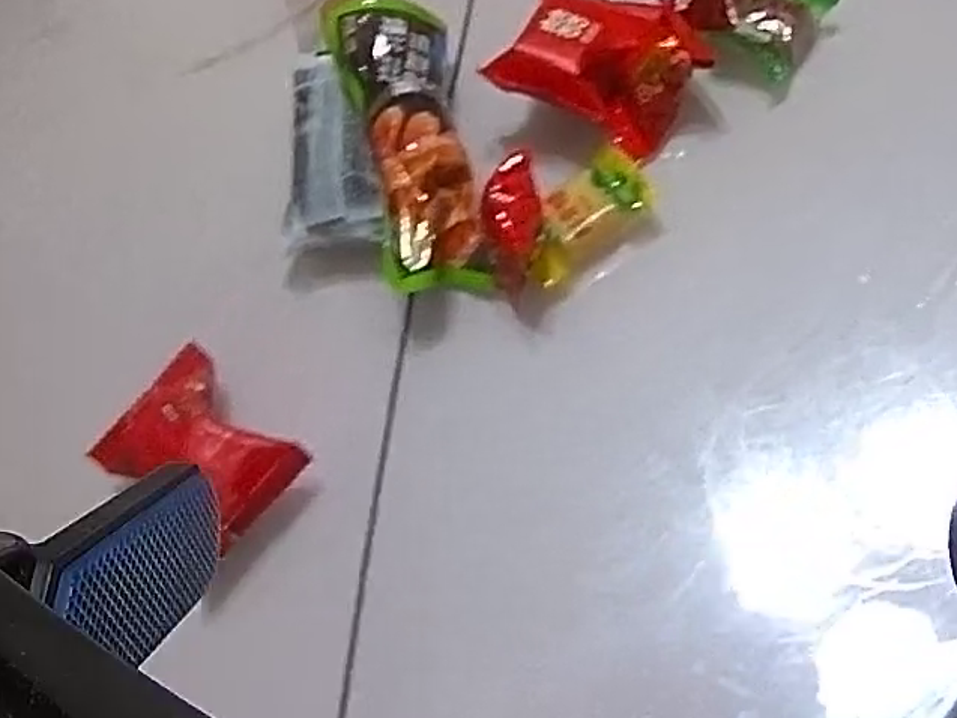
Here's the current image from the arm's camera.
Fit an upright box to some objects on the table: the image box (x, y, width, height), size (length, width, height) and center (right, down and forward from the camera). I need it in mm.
- red candy packet: [481, 150, 64, 141]; [34, 16, 33]; [15, -37, 344] mm

